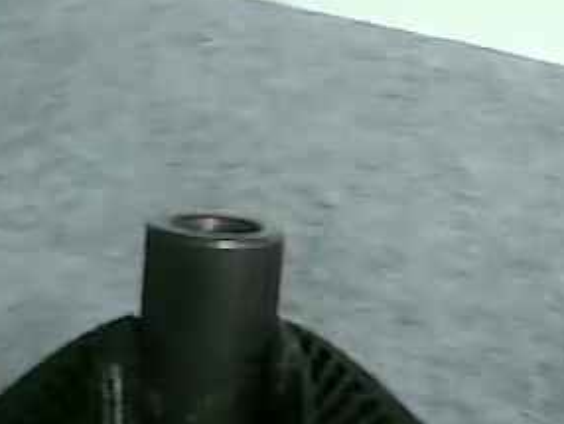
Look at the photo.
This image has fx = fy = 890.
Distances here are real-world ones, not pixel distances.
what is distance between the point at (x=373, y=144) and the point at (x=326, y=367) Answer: Straight line: 26.3 centimetres.
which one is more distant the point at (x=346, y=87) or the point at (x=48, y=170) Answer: The point at (x=346, y=87) lies farther out.
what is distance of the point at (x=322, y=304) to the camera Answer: Estimated at 29.5 centimetres.
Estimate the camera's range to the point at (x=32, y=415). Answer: I'd estimate 10.3 centimetres.
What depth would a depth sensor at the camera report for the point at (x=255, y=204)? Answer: It's roughly 33.7 centimetres from the lens.
